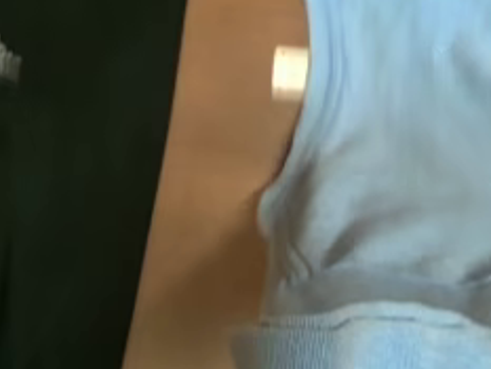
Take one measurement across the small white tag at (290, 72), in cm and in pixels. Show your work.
True size ≈ 3.4 cm
Edge pixels: (290, 47), (290, 100)
Apparent size = 100 - 47 = 53 px
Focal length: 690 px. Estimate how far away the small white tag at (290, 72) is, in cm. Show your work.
Depth = focal length · true size / apparent size = 690 · 3.4 / 53 = 44.3 cm
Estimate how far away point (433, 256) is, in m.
0.404
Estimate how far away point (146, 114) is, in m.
0.438
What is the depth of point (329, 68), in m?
0.434
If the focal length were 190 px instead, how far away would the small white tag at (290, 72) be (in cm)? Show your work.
Depth = focal length · true size / apparent size = 190 · 3.4 / 53 = 12.2 cm
